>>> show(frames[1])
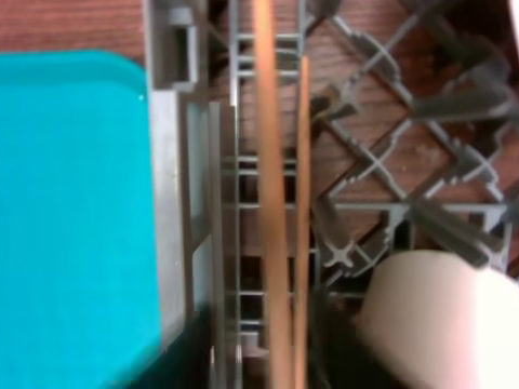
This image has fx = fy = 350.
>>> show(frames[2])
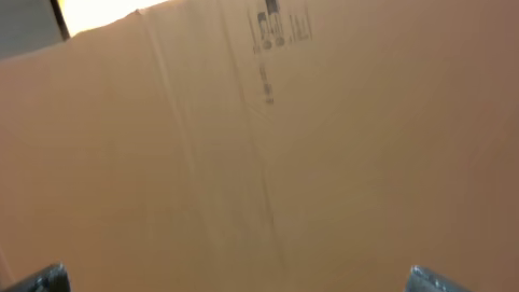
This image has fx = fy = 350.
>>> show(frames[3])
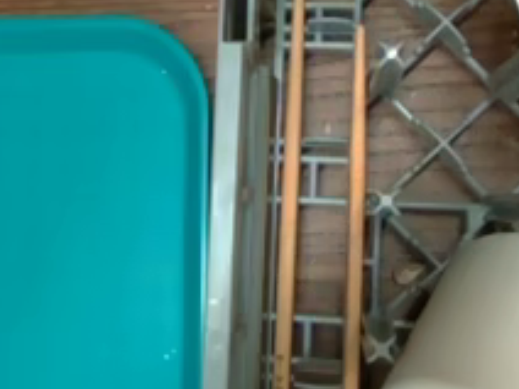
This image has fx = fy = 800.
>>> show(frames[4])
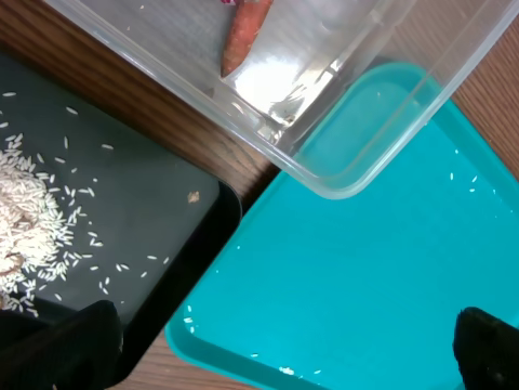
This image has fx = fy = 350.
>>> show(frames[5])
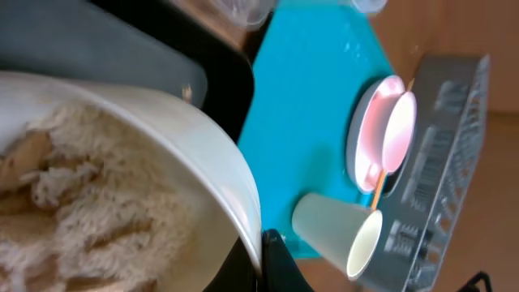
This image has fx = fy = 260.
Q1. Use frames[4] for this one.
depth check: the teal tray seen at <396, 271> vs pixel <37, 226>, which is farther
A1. the teal tray seen at <396, 271>

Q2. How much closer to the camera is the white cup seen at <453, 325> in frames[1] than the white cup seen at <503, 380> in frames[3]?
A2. 4.9in

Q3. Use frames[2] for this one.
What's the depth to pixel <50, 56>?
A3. about 29.2in

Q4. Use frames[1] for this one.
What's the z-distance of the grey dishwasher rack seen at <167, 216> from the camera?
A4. about 4.5in

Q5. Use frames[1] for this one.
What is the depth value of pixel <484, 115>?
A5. about 4.7in

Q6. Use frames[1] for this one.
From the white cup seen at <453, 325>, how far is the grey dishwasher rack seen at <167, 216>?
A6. about 4.5in

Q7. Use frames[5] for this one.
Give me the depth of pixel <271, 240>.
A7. about 3.2in

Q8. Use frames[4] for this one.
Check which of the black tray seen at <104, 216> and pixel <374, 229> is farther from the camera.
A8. pixel <374, 229>

